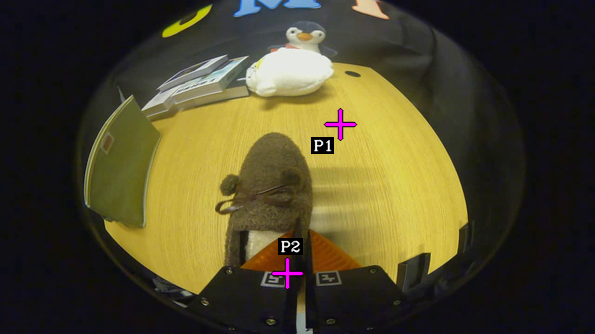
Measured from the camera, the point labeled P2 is seven centimetres away.
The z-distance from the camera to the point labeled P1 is twenty-seven centimetres.
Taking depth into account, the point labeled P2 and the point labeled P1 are twenty-seven centimetres apart.
